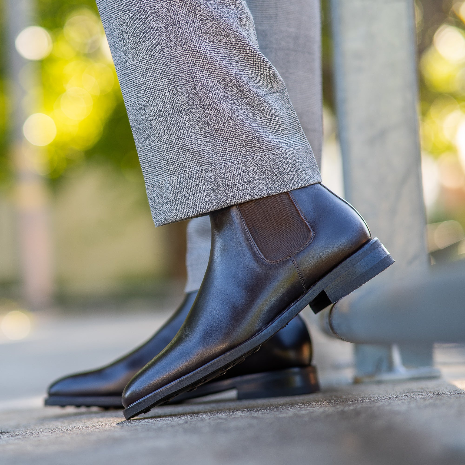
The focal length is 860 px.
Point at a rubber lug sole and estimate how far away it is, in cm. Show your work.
Pixel: (314, 297)
Endpoints: (126, 418), (386, 250)
Span in the image = √((386 − 126)² + (418 − 250)²) = 310 px
Actual span ≈ 29.6 cm
Distance from the camera = focal length × actual span / span in the image = 860 × 29.6 / 310 = 82.1 cm
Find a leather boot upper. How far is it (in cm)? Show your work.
Pixel: (252, 282)
Endpoints: (122, 400), (343, 200)
Span in the image = √((343 − 122)² + (400 − 200)²) = 298 px
Actual span ≈ 29.0 cm
Distance from the camera = focal length × actual span / span in the image = 860 × 29.0 / 298 = 83.7 cm
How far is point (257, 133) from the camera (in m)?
0.828
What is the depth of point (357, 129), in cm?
116.8
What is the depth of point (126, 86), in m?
0.847
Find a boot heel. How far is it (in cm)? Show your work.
Pixel: (352, 273)
Endpoints: (310, 307), (385, 247)
Span in the image = √((385 − 310)² + (307 − 247)²) = 96 px
Actual span ≈ 9.2 cm
Distance from the camera = focal length × actual span / span in the image = 860 × 9.2 / 96 = 82.4 cm
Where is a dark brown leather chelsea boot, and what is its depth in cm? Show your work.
Pixel: (244, 378)
Endpoints: (48, 387), (311, 358)
Span in the image = √((311 − 48)² + (387 − 358)²) = 265 px
Actual span ≈ 29.3 cm
Distance from the camera = focal length × actual span / span in the image = 860 × 29.3 / 265 = 95.1 cm
